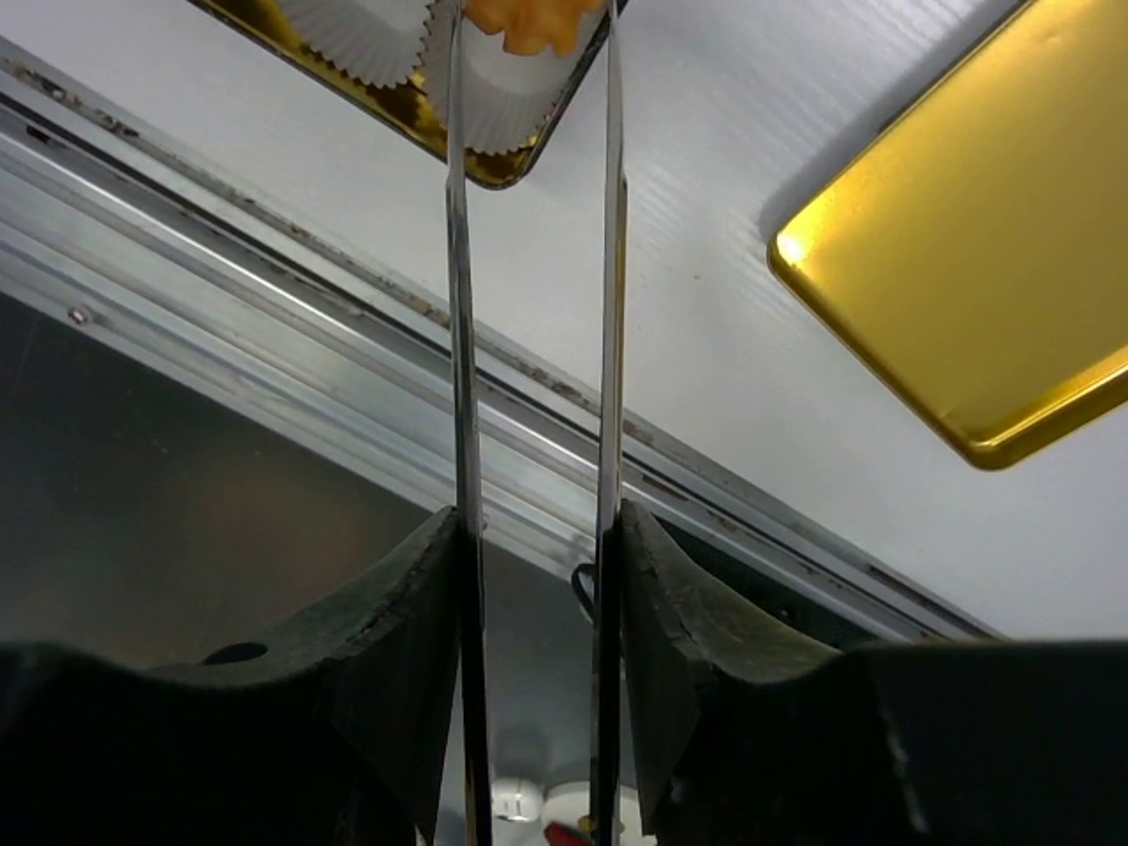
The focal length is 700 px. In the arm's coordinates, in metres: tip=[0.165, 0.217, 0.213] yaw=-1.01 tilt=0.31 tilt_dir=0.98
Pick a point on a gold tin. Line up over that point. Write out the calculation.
Gold tin: pixel (961, 254)
Going straight down, the gripper lands at: (610, 236)
Offset right in the image ≈ 0.147 m
Offset up in the image ≈ -0.005 m
Image right, in the arm's axes = (cos(yaw), sin(yaw)) = (cos(-1.01), sin(-1.01)) = (0.532, -0.847)
Image up, in the arm's axes = (-sin(yaw), cos(yaw)) = (0.847, 0.532)
Move = offset right × image right + offset up × image up = 0.147 × (0.532, -0.847) + (-0.005) × (0.847, 0.532) = (0.074, -0.127) m
Target = tip + move = (0.165, 0.217) + (0.074, -0.127) = (0.239, 0.090) m
Distance to move = √(0.074² + (-0.127)²) = 0.147 m
Lined up already (within 0.02 m)? 0.147 ≥ 0.02, so no
